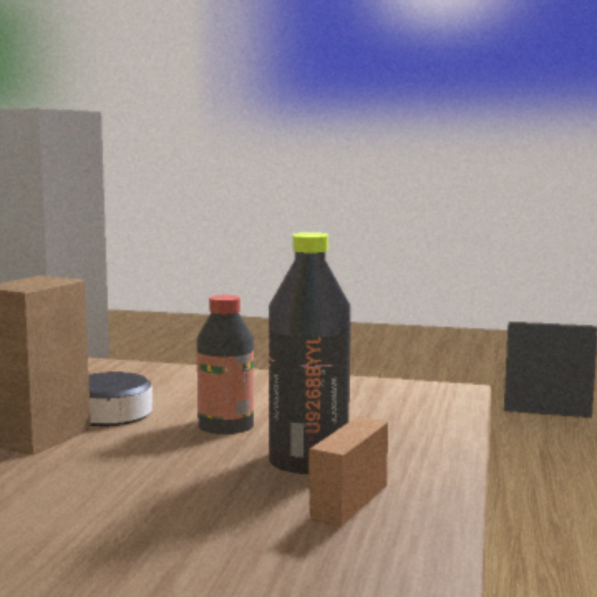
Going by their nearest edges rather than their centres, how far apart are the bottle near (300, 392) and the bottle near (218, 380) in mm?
57
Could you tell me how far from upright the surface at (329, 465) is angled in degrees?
0
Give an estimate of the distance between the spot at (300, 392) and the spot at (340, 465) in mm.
107
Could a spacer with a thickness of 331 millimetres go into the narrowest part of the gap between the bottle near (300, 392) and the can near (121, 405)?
Nope.
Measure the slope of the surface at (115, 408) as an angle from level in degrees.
90
